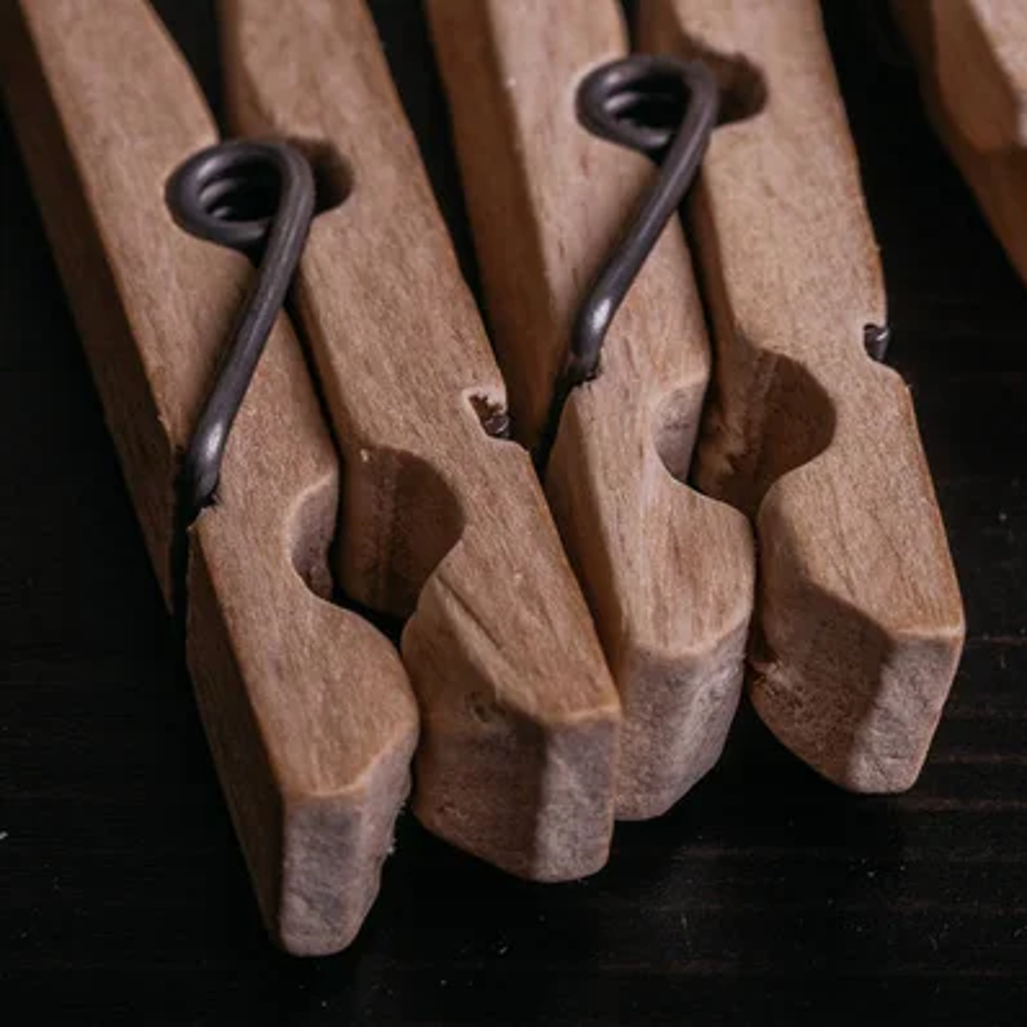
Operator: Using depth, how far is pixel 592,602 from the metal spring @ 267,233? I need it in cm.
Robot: 1.9 cm.
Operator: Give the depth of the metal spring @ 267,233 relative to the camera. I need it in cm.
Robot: 14.5 cm.
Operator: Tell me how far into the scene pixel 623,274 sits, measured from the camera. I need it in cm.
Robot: 14.3 cm.
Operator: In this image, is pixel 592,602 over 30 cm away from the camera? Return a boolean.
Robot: False
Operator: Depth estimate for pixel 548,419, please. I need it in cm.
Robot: 14.4 cm.
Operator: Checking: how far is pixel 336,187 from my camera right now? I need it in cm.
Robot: 14.9 cm.
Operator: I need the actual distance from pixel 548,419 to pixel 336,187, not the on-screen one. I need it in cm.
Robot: 1.3 cm.
